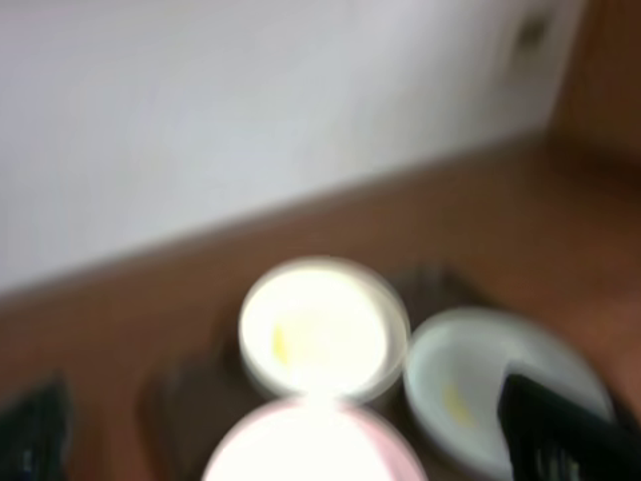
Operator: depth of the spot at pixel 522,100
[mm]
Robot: 953 mm
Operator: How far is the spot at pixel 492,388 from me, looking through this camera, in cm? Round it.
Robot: 47 cm
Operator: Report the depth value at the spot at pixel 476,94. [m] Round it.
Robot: 0.87 m
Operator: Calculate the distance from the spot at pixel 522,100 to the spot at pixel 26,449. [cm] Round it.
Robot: 106 cm
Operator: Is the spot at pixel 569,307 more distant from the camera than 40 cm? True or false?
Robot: true
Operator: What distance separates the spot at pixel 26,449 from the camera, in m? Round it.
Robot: 0.07 m
